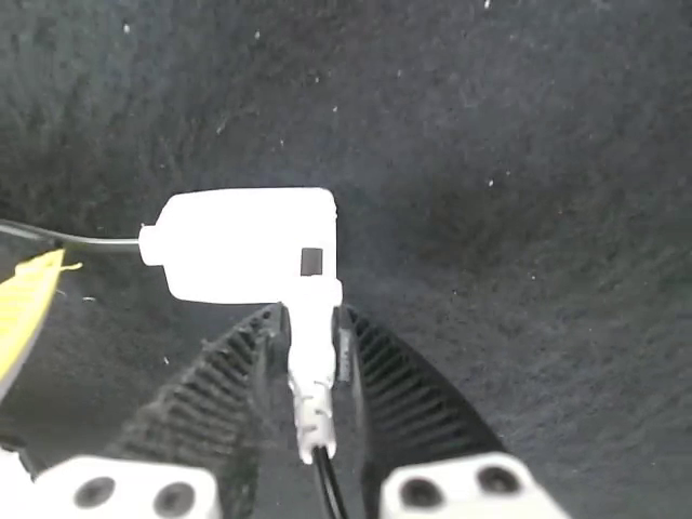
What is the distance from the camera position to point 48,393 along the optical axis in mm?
196

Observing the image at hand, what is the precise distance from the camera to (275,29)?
117 mm

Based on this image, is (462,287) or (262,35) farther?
(462,287)

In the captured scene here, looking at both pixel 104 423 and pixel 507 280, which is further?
pixel 104 423

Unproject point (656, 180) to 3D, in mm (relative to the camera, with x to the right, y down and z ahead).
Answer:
(86, -19, 134)

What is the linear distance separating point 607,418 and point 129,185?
18.9 centimetres

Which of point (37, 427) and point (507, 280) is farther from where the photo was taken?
point (37, 427)

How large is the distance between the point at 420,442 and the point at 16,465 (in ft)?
0.708

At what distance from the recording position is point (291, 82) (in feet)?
0.405

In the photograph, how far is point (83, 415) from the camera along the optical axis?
0.668 feet

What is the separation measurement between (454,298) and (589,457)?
104mm

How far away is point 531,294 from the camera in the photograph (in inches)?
6.21

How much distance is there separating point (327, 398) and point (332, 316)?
0.021m

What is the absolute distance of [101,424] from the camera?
0.207 m

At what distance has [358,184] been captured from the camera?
13.9cm

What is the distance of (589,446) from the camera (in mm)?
198

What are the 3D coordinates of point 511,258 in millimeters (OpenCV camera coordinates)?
(52, 2, 150)

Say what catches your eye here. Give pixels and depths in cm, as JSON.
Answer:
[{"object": "small white plug", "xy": [311, 373], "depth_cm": 12.3}, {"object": "socket block", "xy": [242, 260], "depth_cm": 14.0}]
